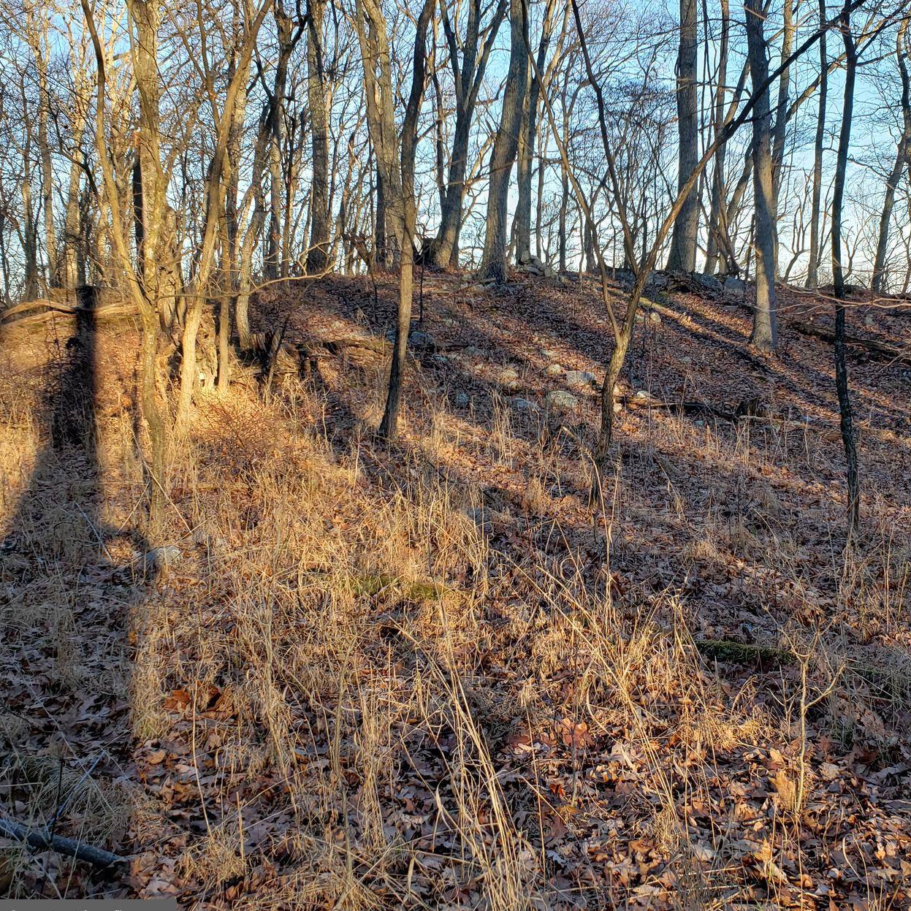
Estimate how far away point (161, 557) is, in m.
5.438
